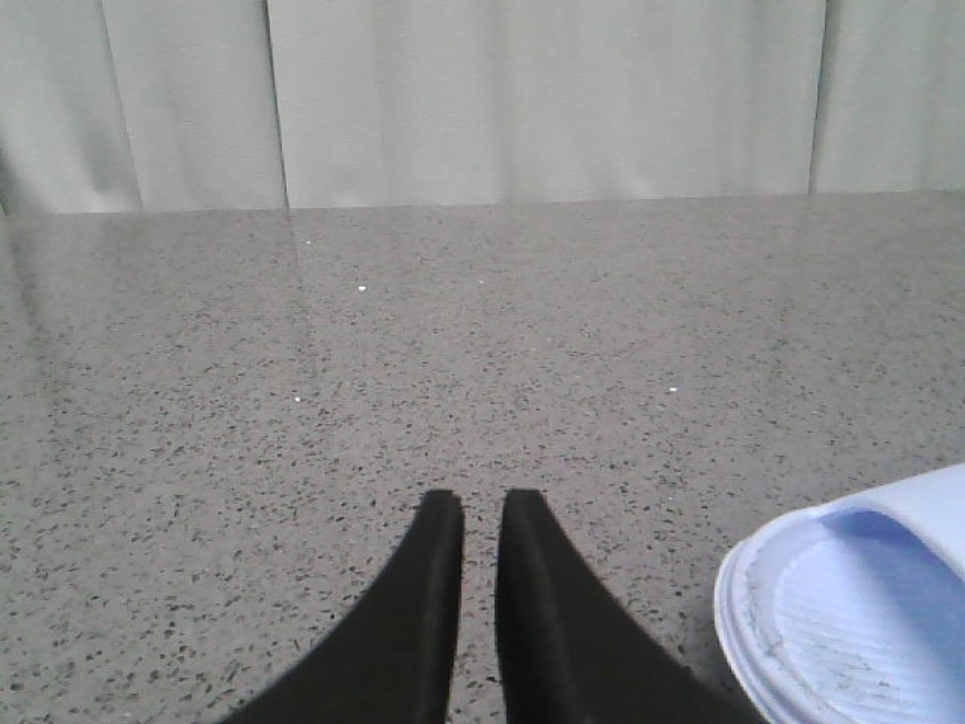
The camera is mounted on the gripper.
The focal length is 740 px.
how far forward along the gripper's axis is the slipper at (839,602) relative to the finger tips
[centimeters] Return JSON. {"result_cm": 5.2}
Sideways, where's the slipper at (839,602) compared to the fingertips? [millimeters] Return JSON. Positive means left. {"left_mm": -89}
